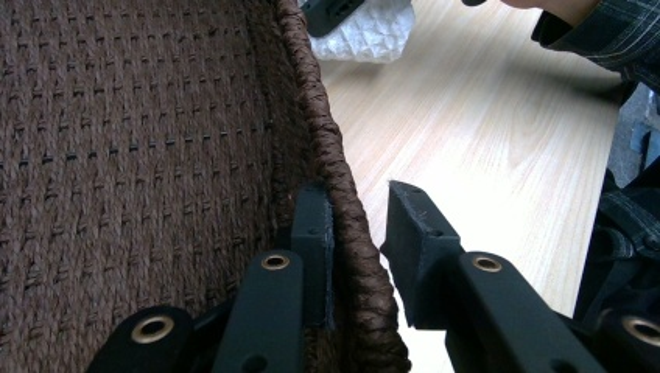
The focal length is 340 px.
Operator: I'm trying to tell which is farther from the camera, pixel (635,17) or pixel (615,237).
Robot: pixel (615,237)
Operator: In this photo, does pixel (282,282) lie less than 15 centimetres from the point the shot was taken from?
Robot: yes
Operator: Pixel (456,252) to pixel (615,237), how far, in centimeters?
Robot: 33.3
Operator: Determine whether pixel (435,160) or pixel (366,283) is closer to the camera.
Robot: pixel (366,283)
